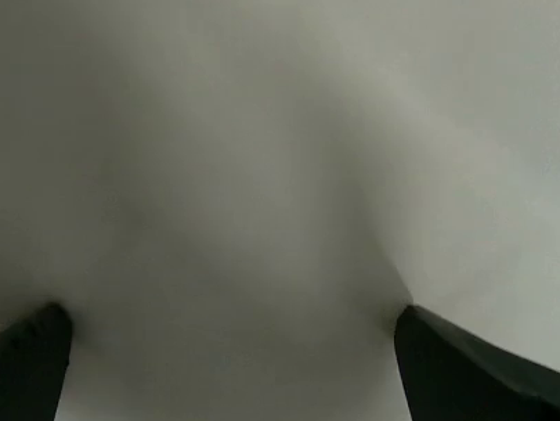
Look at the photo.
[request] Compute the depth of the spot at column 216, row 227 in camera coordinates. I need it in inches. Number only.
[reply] 5.3
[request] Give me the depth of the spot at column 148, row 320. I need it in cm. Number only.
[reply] 14.0
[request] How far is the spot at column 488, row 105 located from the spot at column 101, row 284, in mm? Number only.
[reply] 105
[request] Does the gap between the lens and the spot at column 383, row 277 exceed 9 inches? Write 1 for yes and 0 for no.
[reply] 0
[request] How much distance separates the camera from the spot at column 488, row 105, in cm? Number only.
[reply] 13.7
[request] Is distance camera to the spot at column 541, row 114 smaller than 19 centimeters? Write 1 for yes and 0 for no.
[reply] 1
